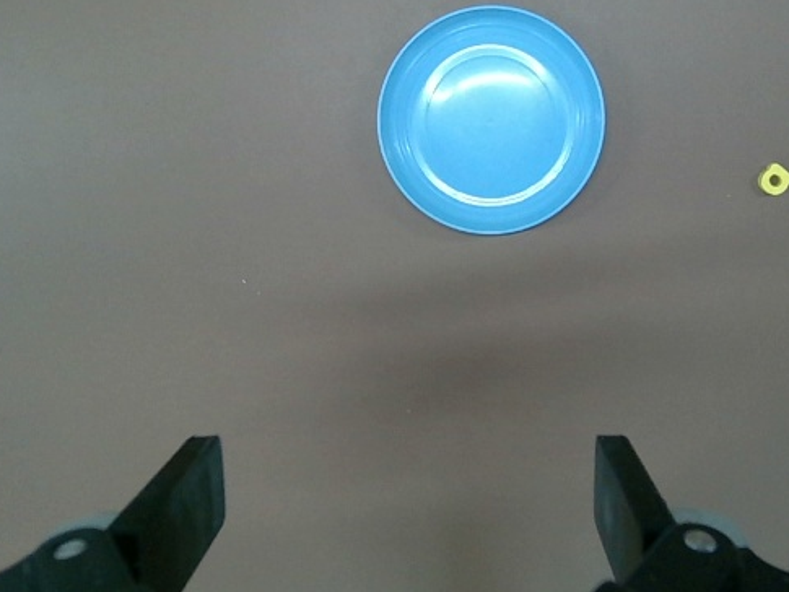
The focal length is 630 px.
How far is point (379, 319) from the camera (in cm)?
59.9
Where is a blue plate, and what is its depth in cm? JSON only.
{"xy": [490, 114], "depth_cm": 56.6}
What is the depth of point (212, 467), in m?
0.15
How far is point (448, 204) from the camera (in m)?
0.57
